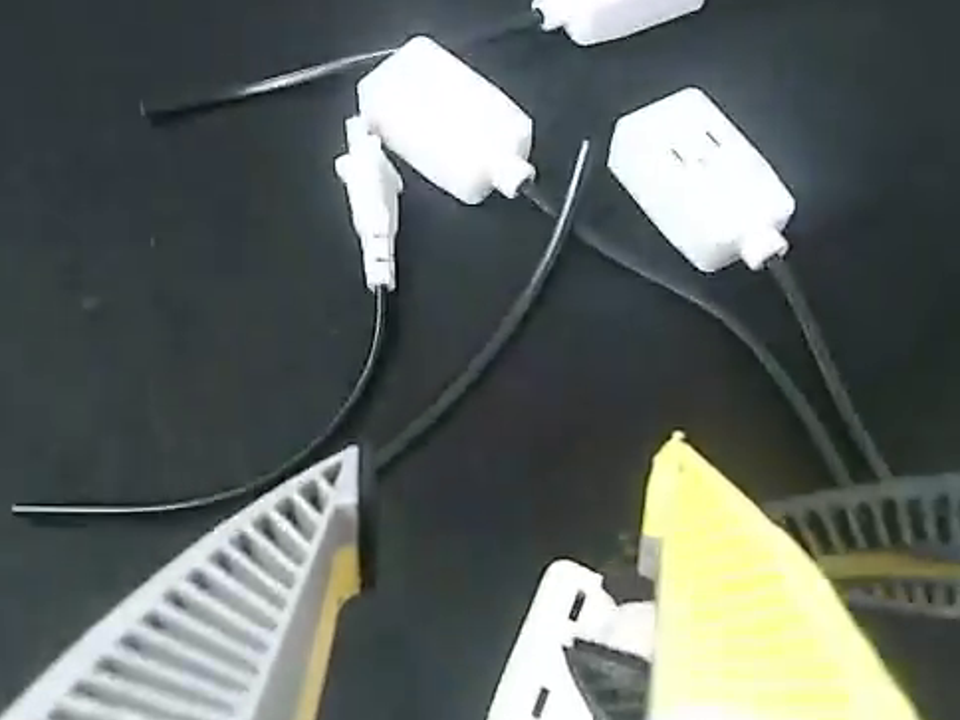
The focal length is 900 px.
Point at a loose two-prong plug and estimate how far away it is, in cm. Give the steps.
Pixel: (373, 191)
Endpoints: (353, 116), (396, 279)
Size in pixels = √((396 - 353)² + (279 - 116)²) = 169 px
Real size ≈ 5.1 cm
Distance from the camera = focal length × real size / size in pixels = 900 × 5.1 / 169 = 27.2 cm
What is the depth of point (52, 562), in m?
0.226
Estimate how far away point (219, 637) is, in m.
0.088
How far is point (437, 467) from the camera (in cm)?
23.2
